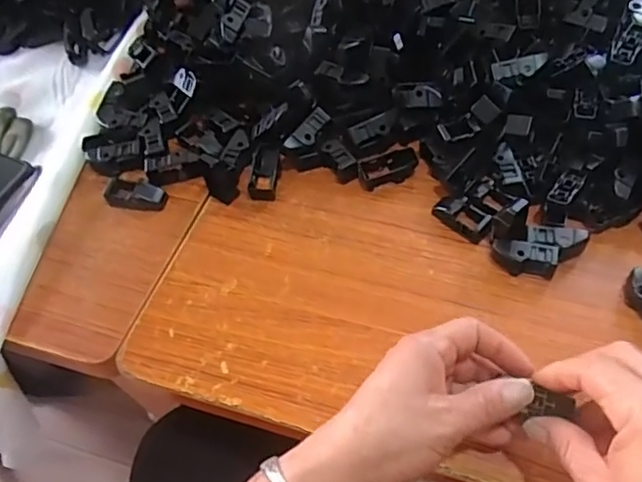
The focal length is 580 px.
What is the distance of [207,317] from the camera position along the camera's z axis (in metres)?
0.451

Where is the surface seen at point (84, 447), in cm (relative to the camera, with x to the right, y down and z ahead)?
(-41.5, 36.6, 106.0)

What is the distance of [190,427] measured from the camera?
0.609 metres

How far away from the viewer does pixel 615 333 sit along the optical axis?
0.407 m

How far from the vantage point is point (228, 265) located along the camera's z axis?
0.476 metres

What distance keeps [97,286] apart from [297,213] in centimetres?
17.3

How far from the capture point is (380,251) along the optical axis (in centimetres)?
47.0

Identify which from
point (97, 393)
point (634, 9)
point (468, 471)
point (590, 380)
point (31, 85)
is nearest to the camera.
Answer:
point (590, 380)

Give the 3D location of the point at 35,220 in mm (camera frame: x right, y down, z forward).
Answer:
(-240, -17, 516)

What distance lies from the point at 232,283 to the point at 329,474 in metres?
0.207

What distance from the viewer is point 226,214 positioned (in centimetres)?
50.9

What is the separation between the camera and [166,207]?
52.0cm

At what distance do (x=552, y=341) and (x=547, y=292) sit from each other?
0.040 m

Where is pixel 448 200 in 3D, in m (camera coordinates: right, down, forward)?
(0.108, -0.034, 0.478)

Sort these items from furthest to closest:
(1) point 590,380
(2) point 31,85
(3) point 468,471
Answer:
(2) point 31,85 → (3) point 468,471 → (1) point 590,380

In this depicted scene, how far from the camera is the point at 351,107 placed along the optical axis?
521 mm

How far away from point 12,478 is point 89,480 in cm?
12.2

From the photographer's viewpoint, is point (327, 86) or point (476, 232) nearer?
point (476, 232)

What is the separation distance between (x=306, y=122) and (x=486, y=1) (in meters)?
0.208

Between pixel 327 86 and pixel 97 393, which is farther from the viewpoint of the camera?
pixel 97 393

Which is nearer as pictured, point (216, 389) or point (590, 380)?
point (590, 380)

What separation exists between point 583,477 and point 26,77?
2.076 ft

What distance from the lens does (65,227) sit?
51.6 centimetres
